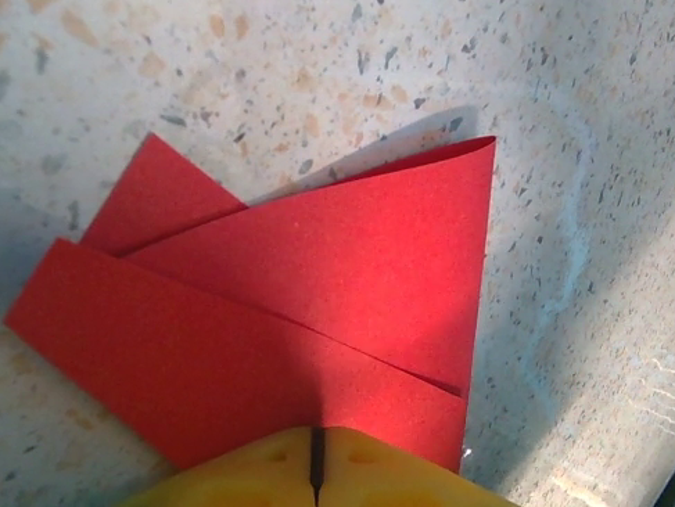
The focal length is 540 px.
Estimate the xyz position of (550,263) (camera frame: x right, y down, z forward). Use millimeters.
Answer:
(56, 3, 145)

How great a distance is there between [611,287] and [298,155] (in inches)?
6.06

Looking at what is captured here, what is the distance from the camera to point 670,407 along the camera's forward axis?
348mm

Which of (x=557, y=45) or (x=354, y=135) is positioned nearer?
(x=354, y=135)

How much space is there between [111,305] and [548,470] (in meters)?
0.19

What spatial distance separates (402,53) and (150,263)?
0.05 metres

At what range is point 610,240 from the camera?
17.3 cm

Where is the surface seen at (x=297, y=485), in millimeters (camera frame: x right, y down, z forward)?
(-5, 30, 69)

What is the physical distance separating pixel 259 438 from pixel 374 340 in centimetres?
2.7

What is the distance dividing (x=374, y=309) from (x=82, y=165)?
55 millimetres

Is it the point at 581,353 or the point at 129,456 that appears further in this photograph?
the point at 581,353

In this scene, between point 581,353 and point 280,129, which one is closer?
point 280,129

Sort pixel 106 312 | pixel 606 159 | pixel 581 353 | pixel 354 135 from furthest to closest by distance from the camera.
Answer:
pixel 581 353 → pixel 606 159 → pixel 354 135 → pixel 106 312

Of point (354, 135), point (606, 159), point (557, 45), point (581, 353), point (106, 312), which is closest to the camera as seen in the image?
point (106, 312)

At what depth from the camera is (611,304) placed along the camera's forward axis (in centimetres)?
19.4

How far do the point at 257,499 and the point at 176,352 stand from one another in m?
0.02

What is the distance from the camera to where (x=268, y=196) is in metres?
0.07

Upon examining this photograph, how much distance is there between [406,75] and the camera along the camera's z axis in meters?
0.08

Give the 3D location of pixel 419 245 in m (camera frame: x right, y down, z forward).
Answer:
(0.014, -0.001, 0.097)

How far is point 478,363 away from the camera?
132mm

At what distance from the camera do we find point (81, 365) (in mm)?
59

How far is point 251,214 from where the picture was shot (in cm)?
7.0

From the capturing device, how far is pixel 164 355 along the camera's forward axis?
67 millimetres
